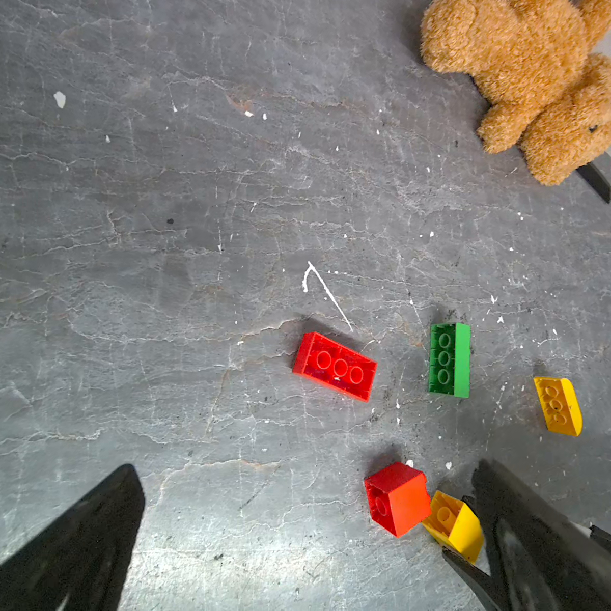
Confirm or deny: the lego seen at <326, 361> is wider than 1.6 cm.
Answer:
yes
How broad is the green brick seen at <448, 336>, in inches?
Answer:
About 1.4 in, judging by the image.
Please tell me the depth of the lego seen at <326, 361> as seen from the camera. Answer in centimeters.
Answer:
Looks like 26.5 cm.
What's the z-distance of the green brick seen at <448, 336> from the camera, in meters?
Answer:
Estimated at 0.328 m.
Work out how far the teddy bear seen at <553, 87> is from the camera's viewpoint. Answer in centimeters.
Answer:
That's 40.1 cm.
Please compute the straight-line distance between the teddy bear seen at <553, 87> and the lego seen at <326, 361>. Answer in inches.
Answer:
It comes to 16.2 in.
